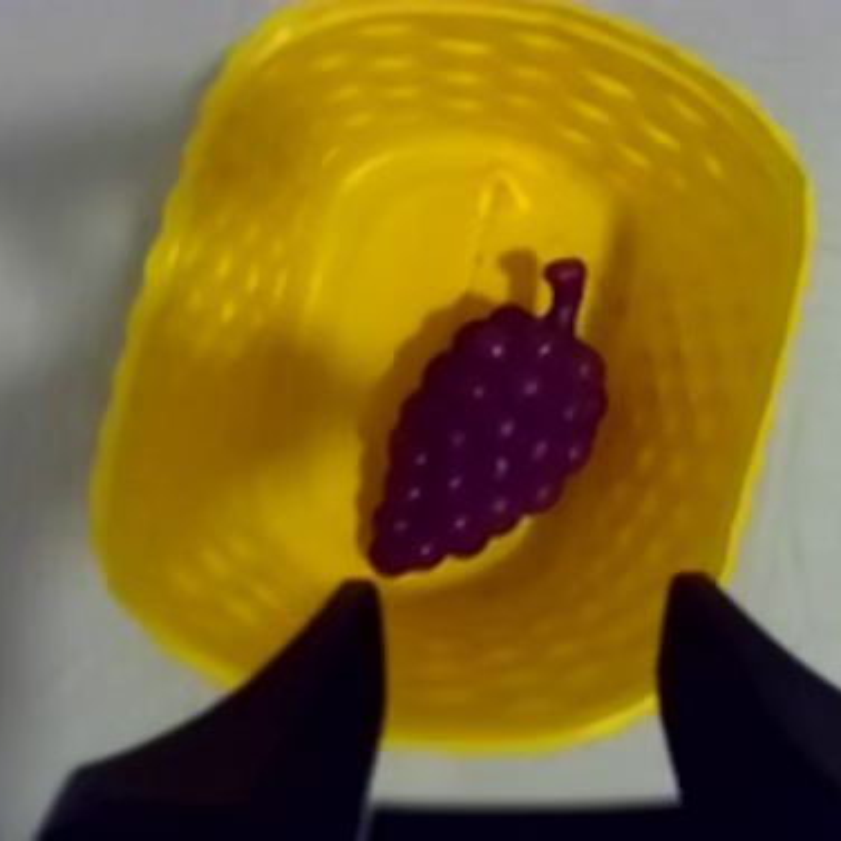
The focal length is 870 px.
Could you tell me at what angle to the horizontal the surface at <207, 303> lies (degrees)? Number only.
82
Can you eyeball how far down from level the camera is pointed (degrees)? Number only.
87
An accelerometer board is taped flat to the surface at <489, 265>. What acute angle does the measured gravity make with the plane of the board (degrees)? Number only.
89
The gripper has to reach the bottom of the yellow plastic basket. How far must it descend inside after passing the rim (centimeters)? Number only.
11.2
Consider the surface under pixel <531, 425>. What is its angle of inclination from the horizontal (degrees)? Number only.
9
